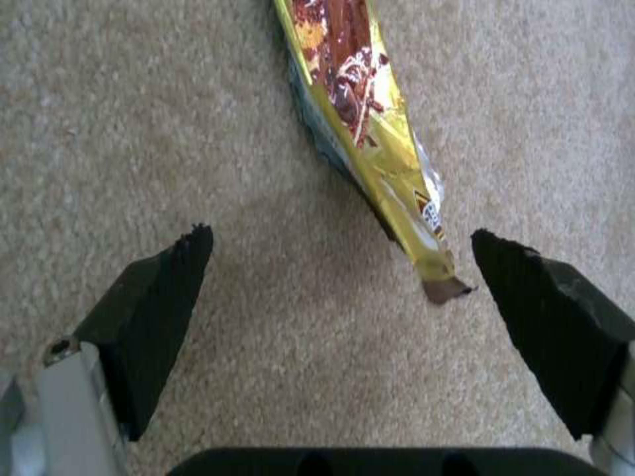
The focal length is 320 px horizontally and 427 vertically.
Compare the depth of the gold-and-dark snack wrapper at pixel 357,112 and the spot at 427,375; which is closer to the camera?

The gold-and-dark snack wrapper at pixel 357,112

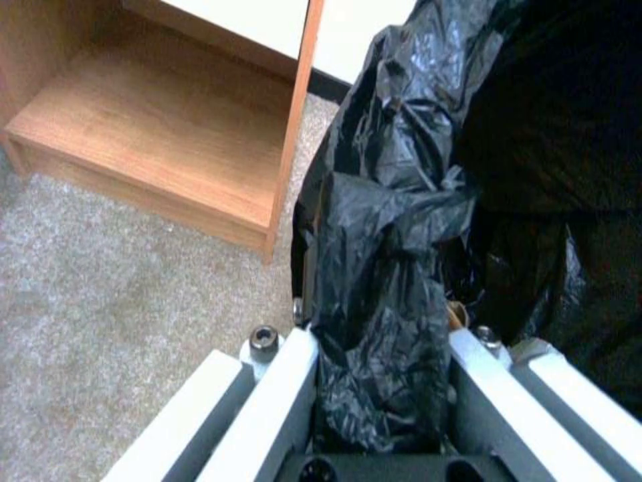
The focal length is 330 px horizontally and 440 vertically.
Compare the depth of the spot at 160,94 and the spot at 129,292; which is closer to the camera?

The spot at 129,292

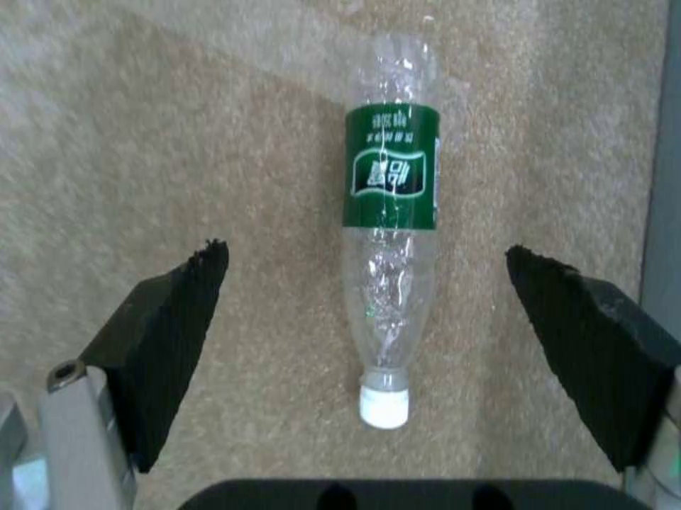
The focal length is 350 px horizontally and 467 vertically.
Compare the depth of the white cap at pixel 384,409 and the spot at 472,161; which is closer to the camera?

The white cap at pixel 384,409

